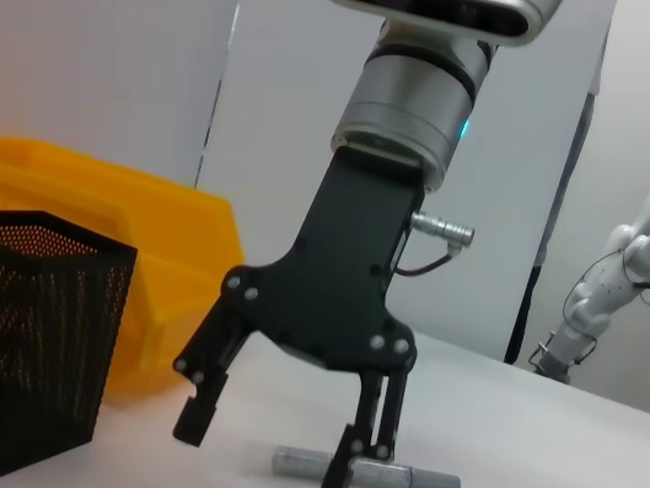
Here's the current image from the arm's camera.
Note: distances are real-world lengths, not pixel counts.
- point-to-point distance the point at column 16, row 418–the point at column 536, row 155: 60.9 cm.
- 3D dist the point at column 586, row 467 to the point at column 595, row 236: 194.6 cm.
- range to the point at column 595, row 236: 238.1 cm.
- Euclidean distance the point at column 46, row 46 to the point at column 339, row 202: 38.6 cm.
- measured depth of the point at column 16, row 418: 34.9 cm.
